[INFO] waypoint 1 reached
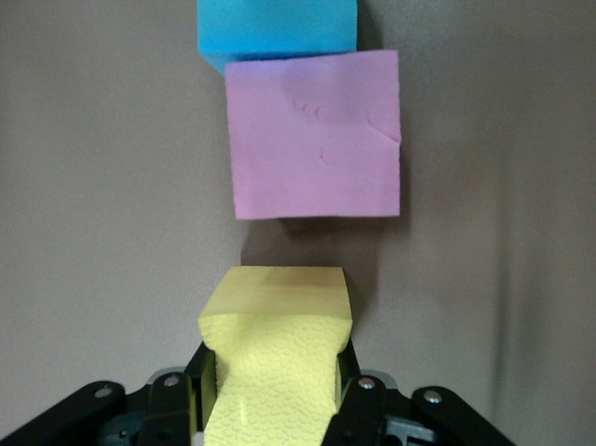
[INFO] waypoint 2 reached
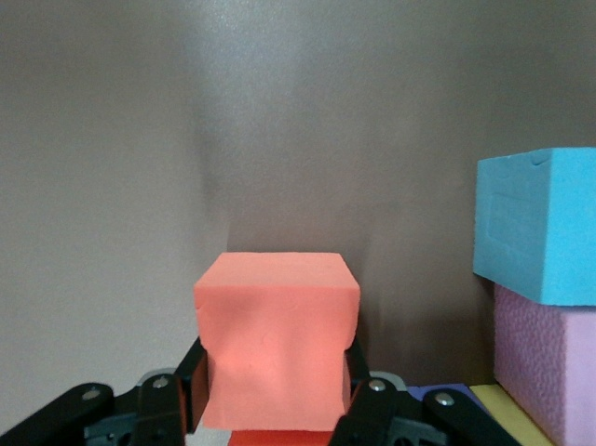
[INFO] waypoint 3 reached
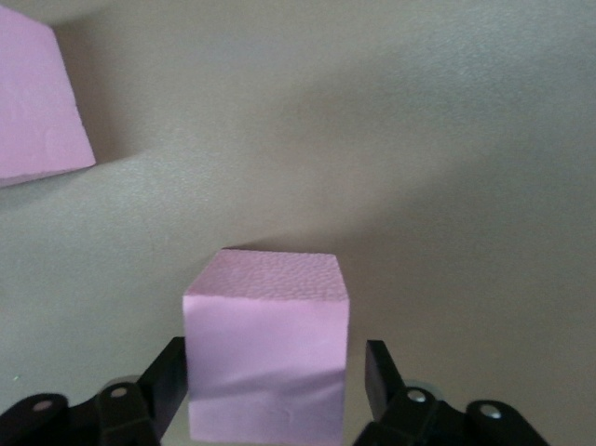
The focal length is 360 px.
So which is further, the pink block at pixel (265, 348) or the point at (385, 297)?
The point at (385, 297)
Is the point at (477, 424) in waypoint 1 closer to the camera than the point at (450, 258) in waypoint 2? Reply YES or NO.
YES
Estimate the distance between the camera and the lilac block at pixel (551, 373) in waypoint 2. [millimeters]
~152 mm
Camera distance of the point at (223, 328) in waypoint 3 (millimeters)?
~130 mm
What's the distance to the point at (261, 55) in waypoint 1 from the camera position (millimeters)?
~135 mm
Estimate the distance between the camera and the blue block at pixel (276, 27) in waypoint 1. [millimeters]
~130 mm
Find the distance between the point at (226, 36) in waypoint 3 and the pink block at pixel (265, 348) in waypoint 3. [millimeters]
~137 mm
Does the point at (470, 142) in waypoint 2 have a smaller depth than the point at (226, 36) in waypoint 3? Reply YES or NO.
NO
